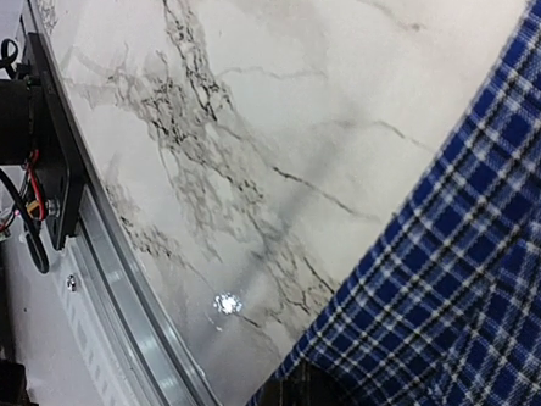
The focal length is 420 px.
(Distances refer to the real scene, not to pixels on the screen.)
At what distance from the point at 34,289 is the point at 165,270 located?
0.888ft

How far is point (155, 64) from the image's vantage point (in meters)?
0.149

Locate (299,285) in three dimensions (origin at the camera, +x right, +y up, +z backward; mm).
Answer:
(7, -20, -102)

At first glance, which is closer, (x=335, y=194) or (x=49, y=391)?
(x=335, y=194)

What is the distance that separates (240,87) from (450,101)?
2.39 inches

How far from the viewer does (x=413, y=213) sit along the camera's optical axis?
0.067 metres

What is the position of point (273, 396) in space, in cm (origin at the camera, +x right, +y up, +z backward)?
(0.0, -4.1, -8.3)

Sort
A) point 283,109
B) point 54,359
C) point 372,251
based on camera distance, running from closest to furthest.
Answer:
point 372,251 → point 283,109 → point 54,359

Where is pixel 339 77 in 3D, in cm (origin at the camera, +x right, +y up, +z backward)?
(1.5, 2.8, -8.9)

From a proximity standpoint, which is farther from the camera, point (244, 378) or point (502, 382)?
point (244, 378)

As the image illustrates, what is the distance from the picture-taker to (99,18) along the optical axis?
7.60 inches

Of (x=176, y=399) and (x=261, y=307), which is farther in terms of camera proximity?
(x=176, y=399)

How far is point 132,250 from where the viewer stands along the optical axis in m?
0.171

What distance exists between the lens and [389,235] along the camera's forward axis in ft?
0.235

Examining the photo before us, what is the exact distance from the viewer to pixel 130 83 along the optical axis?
0.540ft

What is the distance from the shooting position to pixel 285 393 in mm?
88

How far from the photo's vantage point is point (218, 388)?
5.21 inches

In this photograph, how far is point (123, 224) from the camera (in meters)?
0.176

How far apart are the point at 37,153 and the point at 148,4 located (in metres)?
0.161

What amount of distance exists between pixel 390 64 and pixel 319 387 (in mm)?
70

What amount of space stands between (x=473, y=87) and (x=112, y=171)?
15.7 centimetres

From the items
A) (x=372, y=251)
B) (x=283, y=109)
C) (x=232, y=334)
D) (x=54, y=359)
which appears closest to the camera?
(x=372, y=251)

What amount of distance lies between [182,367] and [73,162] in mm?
124
